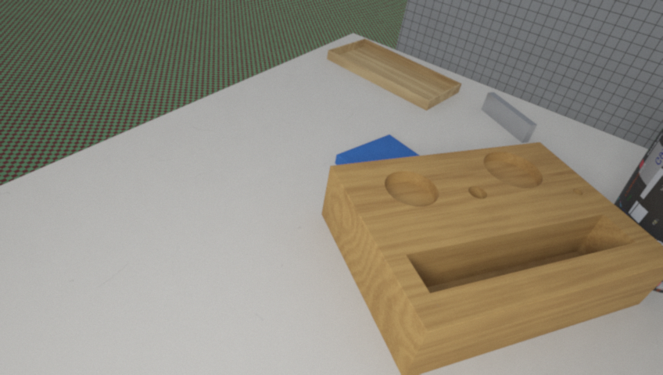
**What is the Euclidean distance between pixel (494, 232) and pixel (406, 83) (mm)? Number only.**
335

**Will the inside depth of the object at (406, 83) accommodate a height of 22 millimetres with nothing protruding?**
No.

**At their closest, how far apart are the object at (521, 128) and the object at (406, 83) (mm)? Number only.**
43

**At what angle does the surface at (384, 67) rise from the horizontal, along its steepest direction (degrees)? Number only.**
0

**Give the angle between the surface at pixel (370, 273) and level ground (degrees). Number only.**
90

